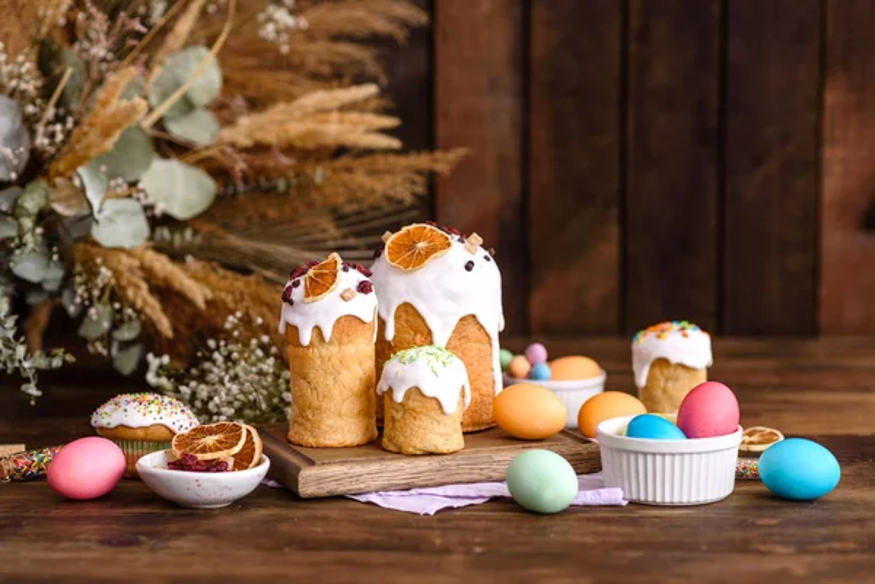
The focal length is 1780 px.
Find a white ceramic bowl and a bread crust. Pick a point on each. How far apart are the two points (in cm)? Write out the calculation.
White ceramic bowl: pixel (667, 466), depth ≈ 122.3 cm
Bread crust: pixel (333, 386), depth ≈ 129.1 cm
Difference across the image ≈ 23.9 cm
Depth difference = 129.1 - 122.3 = 6.8 cm
Straight-line distance = √(difference across the image² + depth difference²) = √(23.9² + 6.8²) = 24.8 cm
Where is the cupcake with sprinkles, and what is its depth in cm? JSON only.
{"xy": [142, 424], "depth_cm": 129.1}
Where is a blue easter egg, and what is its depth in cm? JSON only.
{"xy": [799, 469], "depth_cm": 122.5}
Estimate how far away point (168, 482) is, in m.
1.21
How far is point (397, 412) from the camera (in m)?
1.27
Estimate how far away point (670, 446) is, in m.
1.22
